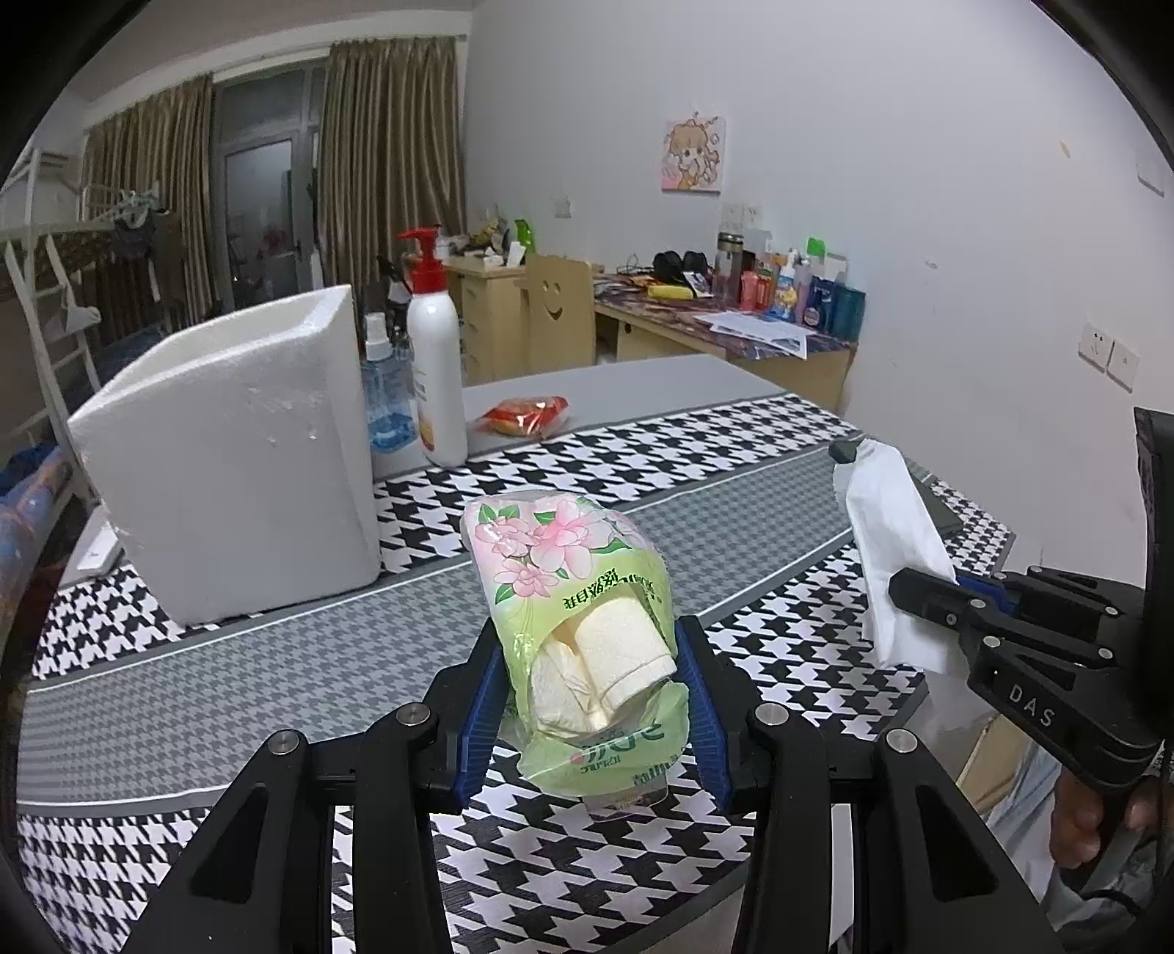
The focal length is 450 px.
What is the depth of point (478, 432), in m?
0.42
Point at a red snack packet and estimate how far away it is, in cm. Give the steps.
Location: (519, 415)
Opposite edges: (478, 420), (563, 415)
Apparent span = √((563 − 478)² + (420 − 415)²) = 85 px
Physical span ≈ 8.3 cm
Distance from the camera = focal length × physical span / apparent span = 450 × 8.3 / 85 = 43.9 cm
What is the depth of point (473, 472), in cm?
36.9
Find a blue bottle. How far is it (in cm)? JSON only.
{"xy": [389, 365], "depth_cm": 35.6}
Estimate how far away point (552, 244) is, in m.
2.14
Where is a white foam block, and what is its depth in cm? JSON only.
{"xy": [226, 455], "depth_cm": 17.0}
